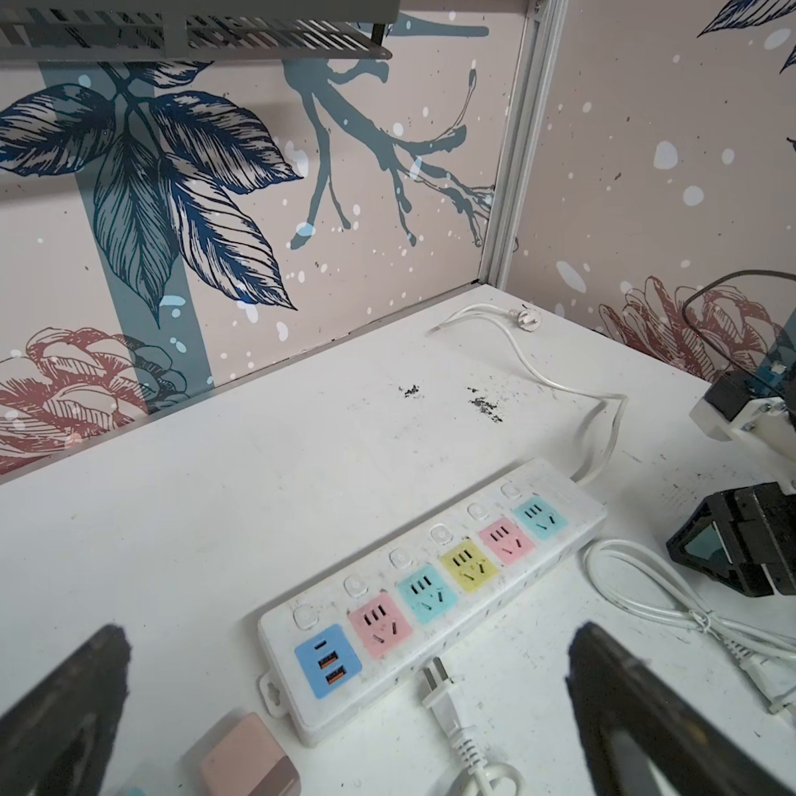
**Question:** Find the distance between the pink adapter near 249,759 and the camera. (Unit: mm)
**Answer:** ~253 millimetres.

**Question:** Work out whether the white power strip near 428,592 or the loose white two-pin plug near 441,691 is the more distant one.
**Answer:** The white power strip.

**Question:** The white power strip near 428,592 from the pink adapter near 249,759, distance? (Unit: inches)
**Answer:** ~5.9 inches.

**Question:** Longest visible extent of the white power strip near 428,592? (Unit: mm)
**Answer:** ~307 millimetres.

